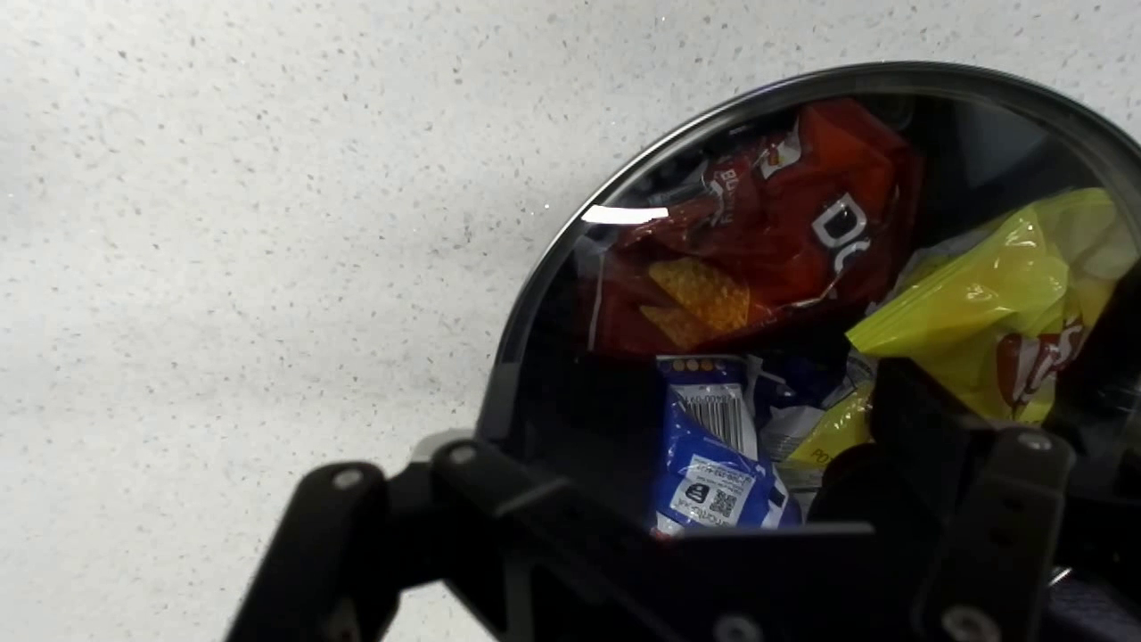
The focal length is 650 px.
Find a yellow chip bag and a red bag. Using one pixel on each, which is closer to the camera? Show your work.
Yellow chip bag: at (988, 317), depth ≈ 22.5 cm
Red bag: at (778, 248), depth ≈ 25.0 cm
Comparison: 22.5 < 25.0
Closer: yellow chip bag
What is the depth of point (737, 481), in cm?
30.0
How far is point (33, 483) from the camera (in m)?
0.348
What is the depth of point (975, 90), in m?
0.207
